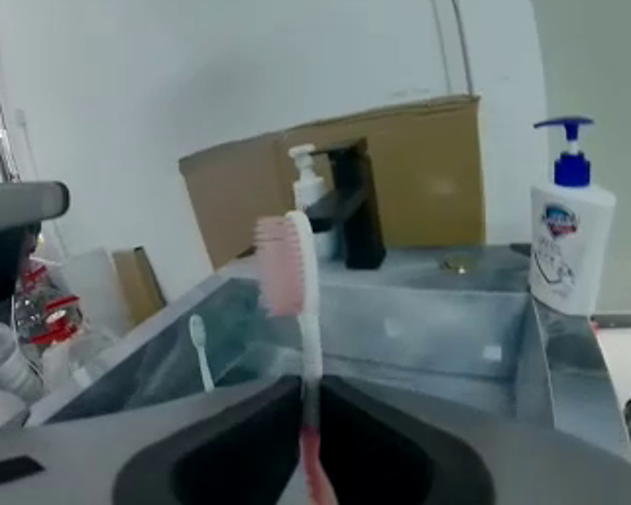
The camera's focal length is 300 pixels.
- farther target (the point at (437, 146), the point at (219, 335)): The point at (219, 335)
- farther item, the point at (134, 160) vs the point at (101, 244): The point at (101, 244)
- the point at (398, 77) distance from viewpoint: 383 millimetres
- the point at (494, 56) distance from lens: 297 millimetres
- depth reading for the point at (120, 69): 617 millimetres
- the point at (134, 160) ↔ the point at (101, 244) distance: 548 millimetres
